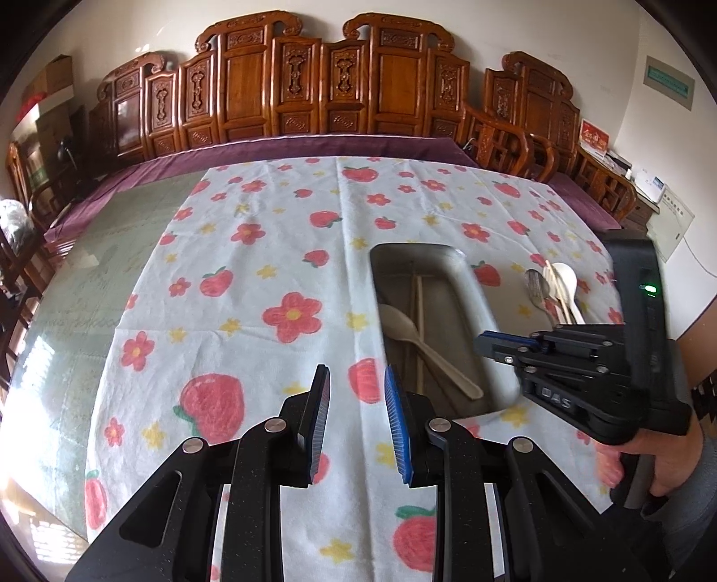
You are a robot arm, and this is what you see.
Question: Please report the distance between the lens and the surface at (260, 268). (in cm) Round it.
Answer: 36 centimetres

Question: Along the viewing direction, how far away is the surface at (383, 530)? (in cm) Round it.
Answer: 18 centimetres

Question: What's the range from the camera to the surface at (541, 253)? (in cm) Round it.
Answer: 43 centimetres

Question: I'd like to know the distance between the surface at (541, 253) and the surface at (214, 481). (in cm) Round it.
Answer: 56 centimetres

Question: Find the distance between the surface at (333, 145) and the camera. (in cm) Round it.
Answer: 95 centimetres

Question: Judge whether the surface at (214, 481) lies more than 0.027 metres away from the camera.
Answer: Yep

